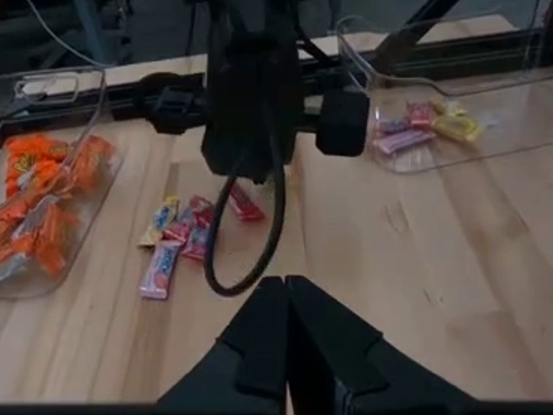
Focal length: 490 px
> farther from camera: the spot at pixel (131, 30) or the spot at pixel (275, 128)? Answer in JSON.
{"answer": "spot at pixel (131, 30)"}
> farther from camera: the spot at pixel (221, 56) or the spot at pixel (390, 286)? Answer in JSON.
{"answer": "spot at pixel (390, 286)"}
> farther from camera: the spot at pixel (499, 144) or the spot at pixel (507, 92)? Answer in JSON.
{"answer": "spot at pixel (507, 92)"}
